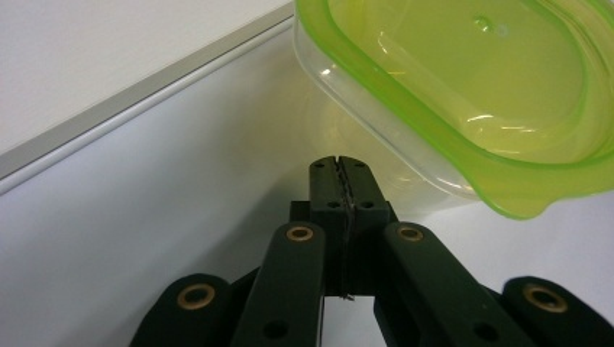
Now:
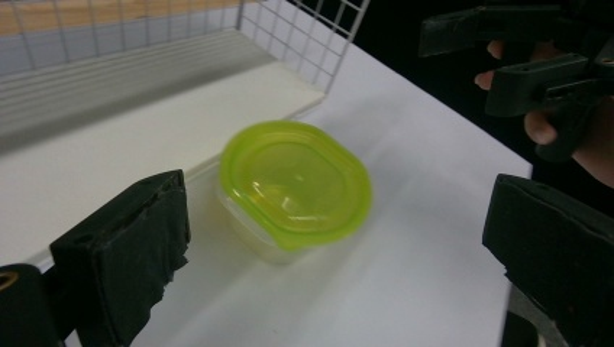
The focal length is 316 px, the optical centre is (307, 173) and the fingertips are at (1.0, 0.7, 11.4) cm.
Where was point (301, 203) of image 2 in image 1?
[492, 83]
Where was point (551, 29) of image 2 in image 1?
out of view
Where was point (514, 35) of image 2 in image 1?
out of view
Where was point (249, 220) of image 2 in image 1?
[380, 116]
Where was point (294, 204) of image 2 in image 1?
[477, 85]
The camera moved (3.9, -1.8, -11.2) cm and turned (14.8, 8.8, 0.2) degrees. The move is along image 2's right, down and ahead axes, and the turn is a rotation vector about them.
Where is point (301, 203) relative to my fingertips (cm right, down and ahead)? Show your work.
In image 1: (492, 83)
Lens distortion: small
Without the rotation = (492, 83) rotated by (-14.8, -8.8, -0.2) degrees = (426, 170)
Parallax in x = 426 − 301 = 125 px
Pixels from centre = 426 − 307 = 119 px
Depth = (focal length × move right − pixels from centre × move ahead) ÷ parallax = (316 × 3.9 − 119 × (-11.2)) ÷ 125 = (1232.4 − (-1332.8)) ÷ 125 = 2565.2 ÷ 125 = 20.5 cm
Right of the camera = (x − centre x) × depth ÷ focal length = (301 − 307) × 20.5 ÷ 316 = -0.4 cm
Down from the camera = (y − centre y) × depth ÷ focal length = (203 − 173) × 20.5 ÷ 316 = 1.9 cm
From the fingertips = (right, down, depth) − fingertips = (-0.4, 1.9, 20.5) − (1.0, 0.7, 11.4) = (-1.4, 1.2, 9.1) cm
If I closed now, would that point be between the fingertips? no
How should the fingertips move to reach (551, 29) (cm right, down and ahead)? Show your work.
In image 1: out of view, so can't triangulate
Estimated depth ≈ 19.4 cm
Right of the camera ≈ 15.2 cm
Down from the camera ≈ -9.0 cm
From the fingertips = (right, down, depth) − fingertips = (15.2, -9.0, 19.4) − (1.0, 0.7, 11.4) = (14.2, -9.7, 8.0) cm
If I closed now, would that point be between the fingertips? no
